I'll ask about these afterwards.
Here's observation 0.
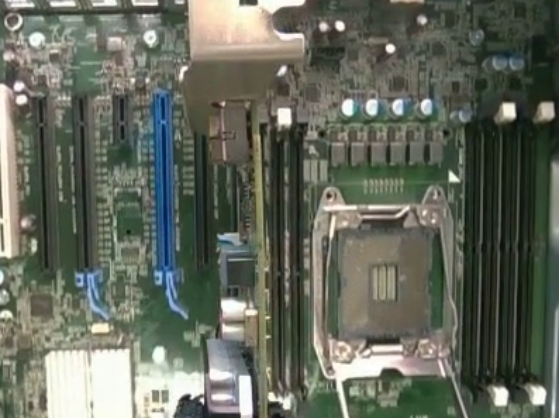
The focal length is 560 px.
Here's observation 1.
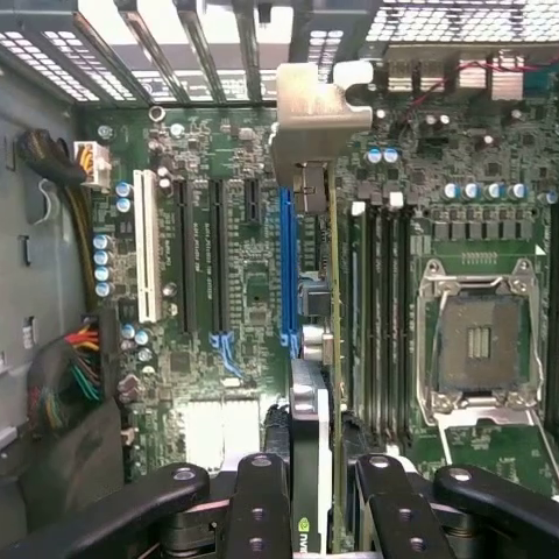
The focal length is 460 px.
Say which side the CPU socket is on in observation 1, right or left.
Right.

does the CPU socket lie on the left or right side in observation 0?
Right.

